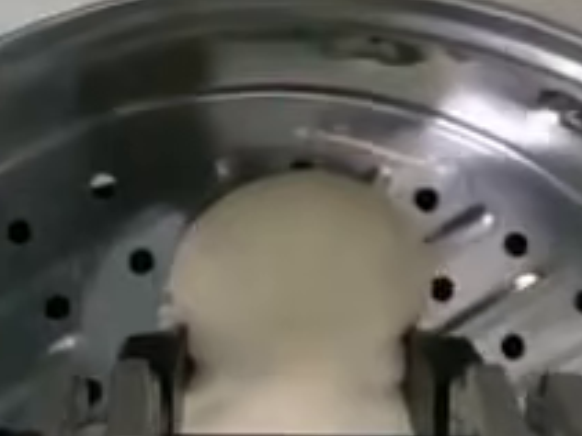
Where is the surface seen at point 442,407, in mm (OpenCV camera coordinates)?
(32, 40, 200)

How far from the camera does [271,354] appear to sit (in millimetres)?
230

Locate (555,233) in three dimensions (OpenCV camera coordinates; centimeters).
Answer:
(7.0, 0.3, 24.5)

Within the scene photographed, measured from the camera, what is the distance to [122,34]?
0.240m

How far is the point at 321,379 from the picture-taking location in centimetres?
23.0

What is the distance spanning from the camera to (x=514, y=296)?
256 millimetres

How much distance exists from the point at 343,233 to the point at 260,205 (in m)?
0.023

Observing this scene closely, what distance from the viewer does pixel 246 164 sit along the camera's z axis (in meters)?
0.255

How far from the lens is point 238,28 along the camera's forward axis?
24.1 cm

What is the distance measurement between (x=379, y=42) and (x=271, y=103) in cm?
3.5

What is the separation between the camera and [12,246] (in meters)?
0.250

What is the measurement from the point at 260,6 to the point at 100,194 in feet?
0.232

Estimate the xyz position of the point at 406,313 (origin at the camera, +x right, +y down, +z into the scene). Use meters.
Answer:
(0.029, 0.023, 0.233)

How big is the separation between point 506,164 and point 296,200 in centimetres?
6.4

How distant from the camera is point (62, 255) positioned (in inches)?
10.07

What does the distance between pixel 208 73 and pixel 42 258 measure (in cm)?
7.0

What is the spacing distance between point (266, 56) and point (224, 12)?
0.017 meters

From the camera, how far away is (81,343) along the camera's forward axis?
256 mm
